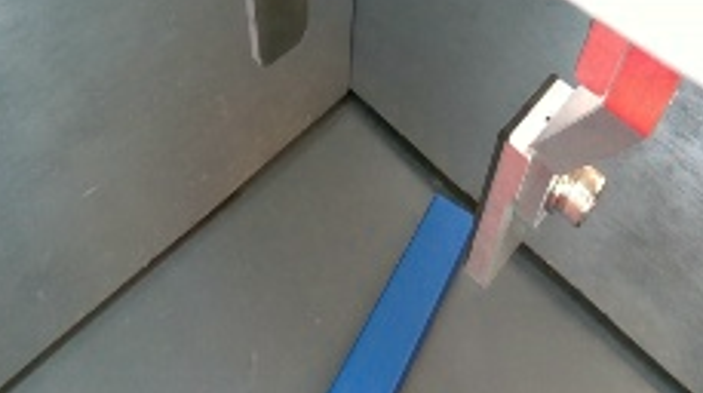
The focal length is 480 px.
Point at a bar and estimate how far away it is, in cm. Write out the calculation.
Location: (394, 330)
Opposite edges: (369, 318), (421, 343)
Size in the image = sqrt((421 - 369)^2 + (343 - 318)^2) = 58 px
Physical size ≈ 3.4 cm
Depth = focal length * physical size / size in the image = 480 * 3.4 / 58 = 28.1 cm
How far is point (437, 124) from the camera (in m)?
0.37
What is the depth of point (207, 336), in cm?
31.2
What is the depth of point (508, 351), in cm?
30.9
